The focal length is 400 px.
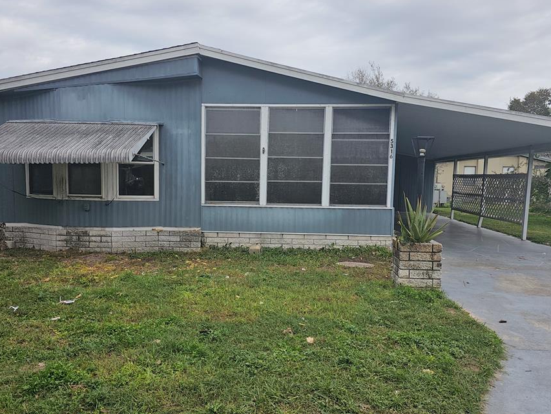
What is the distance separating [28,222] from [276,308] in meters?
6.47

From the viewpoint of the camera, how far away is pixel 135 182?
26.6 ft

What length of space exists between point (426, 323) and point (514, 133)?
6.40 meters

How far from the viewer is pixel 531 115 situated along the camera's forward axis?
730 centimetres

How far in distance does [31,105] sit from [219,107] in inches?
154

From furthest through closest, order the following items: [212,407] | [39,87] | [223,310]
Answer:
[39,87], [223,310], [212,407]

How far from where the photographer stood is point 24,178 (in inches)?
325

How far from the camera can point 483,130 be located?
885 centimetres

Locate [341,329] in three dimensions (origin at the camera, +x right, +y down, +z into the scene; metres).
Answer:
(0.66, 1.24, 4.03)

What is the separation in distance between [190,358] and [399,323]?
221cm

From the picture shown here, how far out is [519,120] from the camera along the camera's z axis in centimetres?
729

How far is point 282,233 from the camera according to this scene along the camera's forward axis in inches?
329

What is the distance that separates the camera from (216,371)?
3.07m

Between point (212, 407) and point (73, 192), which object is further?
point (73, 192)

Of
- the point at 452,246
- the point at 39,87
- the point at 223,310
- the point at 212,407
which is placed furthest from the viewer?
the point at 452,246

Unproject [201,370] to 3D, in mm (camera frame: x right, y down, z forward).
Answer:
(-583, 1278, 3085)

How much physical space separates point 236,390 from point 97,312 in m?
2.38

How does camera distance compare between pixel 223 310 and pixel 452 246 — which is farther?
pixel 452 246

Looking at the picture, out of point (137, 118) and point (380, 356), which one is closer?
point (380, 356)

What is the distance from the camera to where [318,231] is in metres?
8.33

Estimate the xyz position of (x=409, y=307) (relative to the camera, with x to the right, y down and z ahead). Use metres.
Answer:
(1.58, 1.19, 4.75)

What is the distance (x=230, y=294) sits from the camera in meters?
5.21

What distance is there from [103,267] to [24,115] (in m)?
3.98
